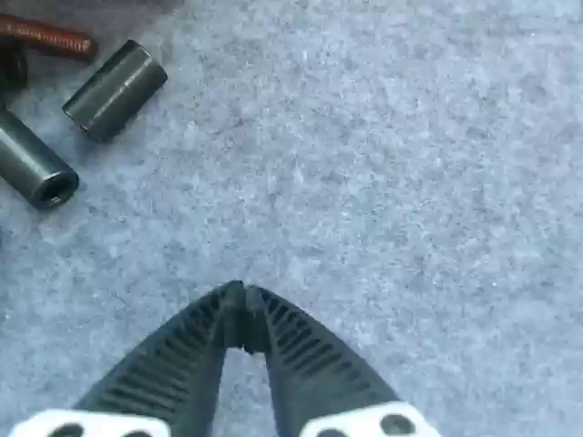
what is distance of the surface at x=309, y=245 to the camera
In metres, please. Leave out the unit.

0.144

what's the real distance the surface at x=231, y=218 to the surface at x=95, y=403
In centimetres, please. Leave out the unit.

7.8

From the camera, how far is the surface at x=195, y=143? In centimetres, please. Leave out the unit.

15.1

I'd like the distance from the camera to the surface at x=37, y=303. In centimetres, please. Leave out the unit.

14.1

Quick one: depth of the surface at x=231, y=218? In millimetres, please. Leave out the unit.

146

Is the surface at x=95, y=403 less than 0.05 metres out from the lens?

No.

